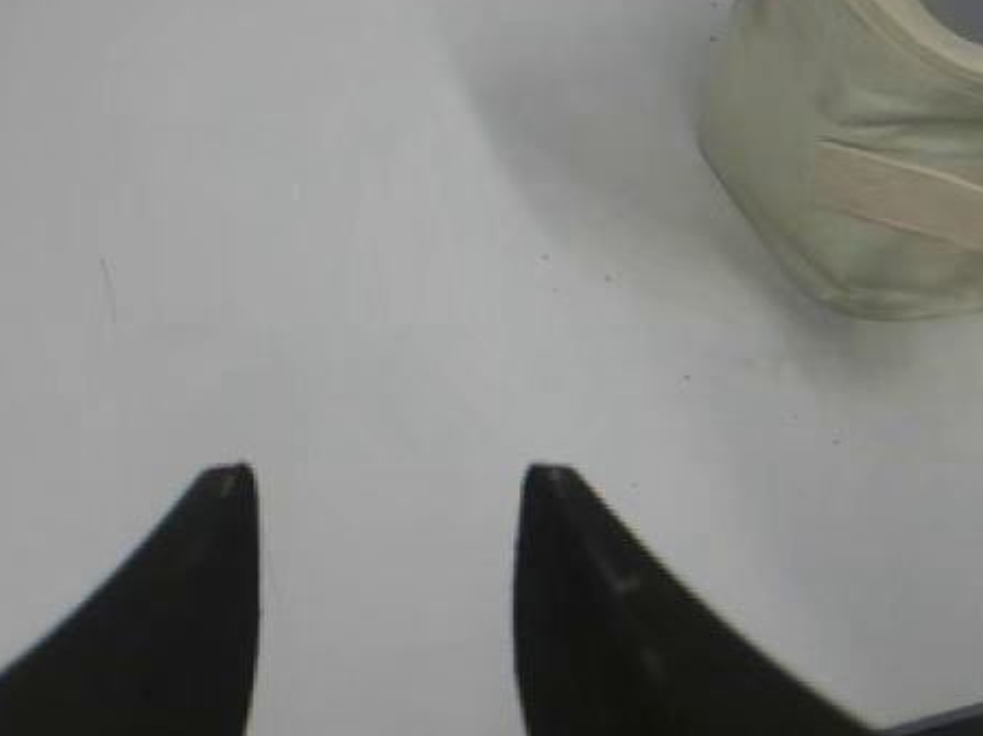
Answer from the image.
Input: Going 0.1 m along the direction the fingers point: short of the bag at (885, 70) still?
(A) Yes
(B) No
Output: A
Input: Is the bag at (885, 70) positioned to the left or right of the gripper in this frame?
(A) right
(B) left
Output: A
